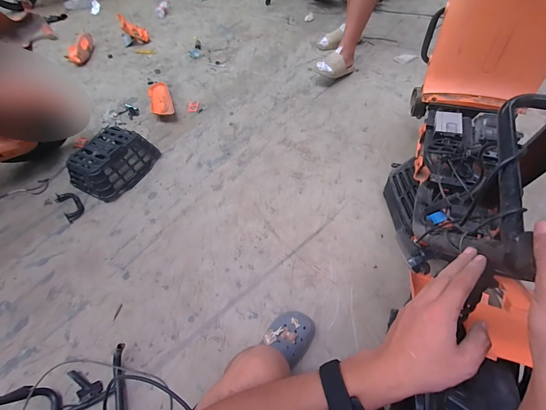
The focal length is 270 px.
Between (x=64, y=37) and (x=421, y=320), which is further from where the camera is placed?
(x=64, y=37)

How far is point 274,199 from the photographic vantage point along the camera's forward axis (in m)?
1.065

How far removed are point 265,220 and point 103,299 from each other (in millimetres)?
578

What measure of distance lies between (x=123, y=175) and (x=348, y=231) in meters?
0.891

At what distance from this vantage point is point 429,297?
0.971 ft

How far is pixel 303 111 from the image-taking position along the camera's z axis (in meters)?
1.349

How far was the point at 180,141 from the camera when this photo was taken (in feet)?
4.162

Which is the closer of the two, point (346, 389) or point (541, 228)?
point (541, 228)

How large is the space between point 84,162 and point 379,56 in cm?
160.5

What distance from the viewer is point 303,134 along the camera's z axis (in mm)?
1258

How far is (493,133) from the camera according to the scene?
0.753 m

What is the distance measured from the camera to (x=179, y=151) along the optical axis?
4.028ft

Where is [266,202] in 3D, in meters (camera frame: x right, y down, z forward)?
(-0.026, -0.011, 1.057)

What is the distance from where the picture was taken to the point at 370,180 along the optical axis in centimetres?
108.1

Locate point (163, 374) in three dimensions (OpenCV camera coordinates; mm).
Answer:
(-295, 457, 741)

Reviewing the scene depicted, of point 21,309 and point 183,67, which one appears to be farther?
point 183,67

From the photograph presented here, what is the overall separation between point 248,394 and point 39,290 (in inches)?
36.05

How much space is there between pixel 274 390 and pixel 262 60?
5.582 ft

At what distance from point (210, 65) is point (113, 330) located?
143.5 cm

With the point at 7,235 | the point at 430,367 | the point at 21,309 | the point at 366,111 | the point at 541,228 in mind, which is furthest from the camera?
the point at 366,111

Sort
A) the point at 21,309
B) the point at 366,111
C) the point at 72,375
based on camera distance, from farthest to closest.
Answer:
the point at 366,111 → the point at 21,309 → the point at 72,375

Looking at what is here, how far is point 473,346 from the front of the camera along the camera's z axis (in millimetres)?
269

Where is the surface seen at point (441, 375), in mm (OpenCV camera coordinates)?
(159, 161, 259)
